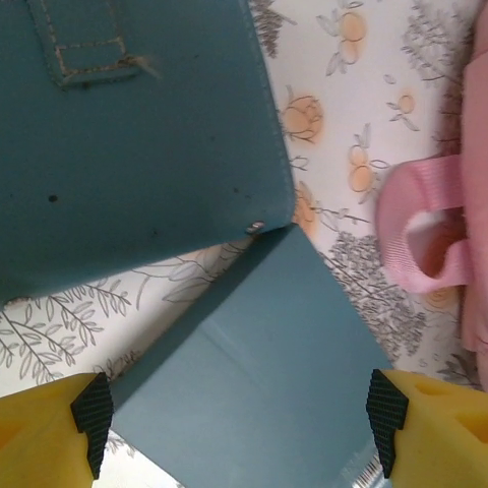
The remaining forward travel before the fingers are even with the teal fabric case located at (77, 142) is 3.3 centimetres.
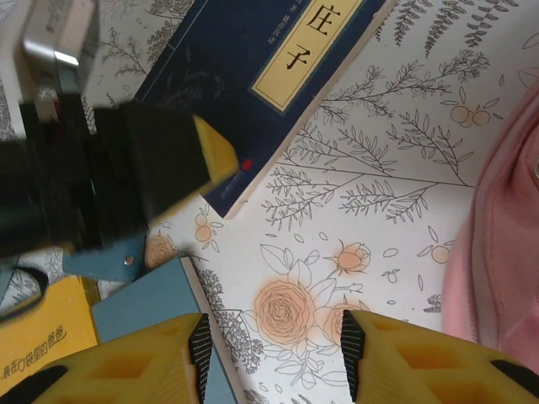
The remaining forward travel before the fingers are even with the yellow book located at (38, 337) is 12.9 centimetres.
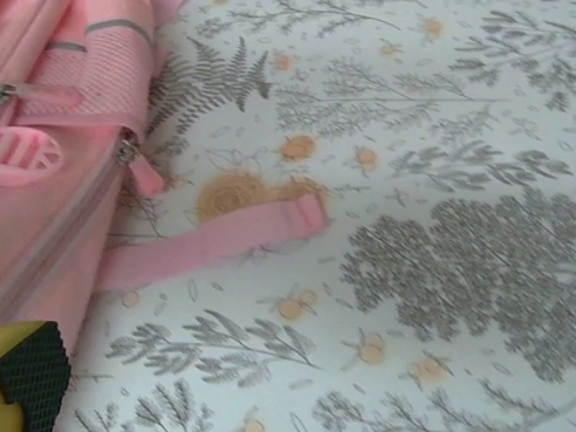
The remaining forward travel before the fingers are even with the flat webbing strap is 18.4 centimetres.
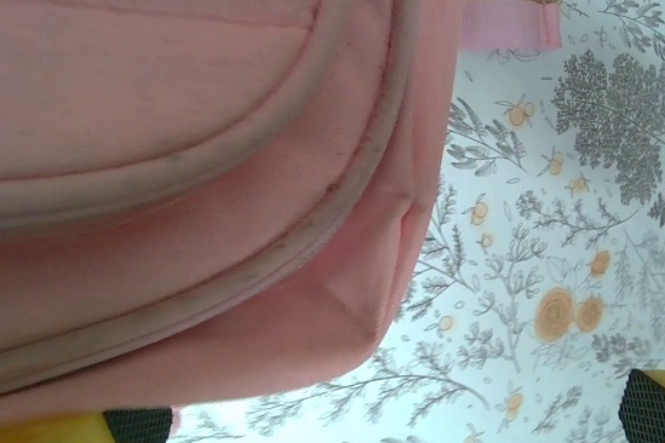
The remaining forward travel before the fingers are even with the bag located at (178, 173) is 2.5 centimetres.
